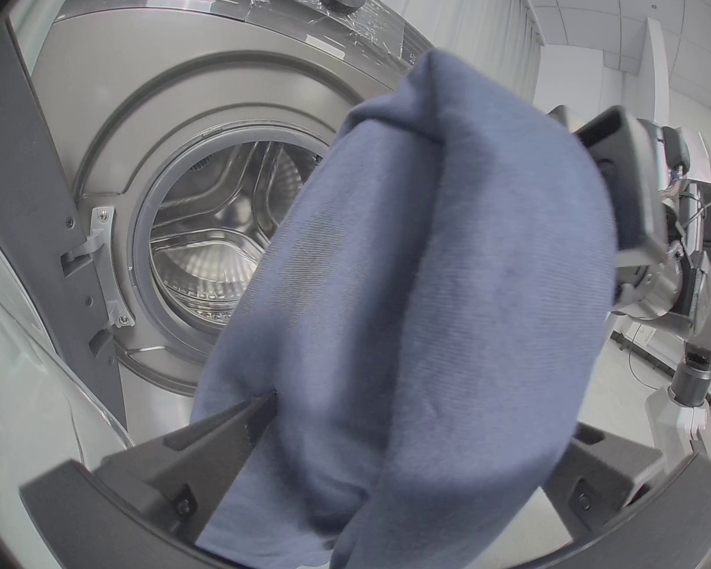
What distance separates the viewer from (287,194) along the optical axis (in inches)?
21.10

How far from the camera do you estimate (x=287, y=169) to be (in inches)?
20.06

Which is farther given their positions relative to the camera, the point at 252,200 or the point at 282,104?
the point at 252,200

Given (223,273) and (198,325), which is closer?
(198,325)

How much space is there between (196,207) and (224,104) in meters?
0.327

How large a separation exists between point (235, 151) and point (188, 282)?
30.8 cm

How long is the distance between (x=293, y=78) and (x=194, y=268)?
1.493 ft

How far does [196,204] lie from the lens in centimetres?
41.6

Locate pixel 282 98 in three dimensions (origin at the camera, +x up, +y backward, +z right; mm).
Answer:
(197, -195, -82)

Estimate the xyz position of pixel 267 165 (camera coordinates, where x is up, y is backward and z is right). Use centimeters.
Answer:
(27.0, -46.9, -20.5)

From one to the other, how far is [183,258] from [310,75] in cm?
45.8

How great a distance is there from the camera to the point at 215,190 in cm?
42.4

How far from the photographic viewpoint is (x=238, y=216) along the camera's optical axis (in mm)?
482

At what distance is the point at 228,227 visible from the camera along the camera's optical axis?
483 millimetres

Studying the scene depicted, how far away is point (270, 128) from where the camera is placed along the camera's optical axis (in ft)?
0.664

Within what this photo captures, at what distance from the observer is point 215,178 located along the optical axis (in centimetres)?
41.4

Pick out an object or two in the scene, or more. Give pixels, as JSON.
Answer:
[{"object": "garment", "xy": [430, 313]}]

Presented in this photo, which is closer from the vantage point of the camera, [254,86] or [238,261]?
[254,86]
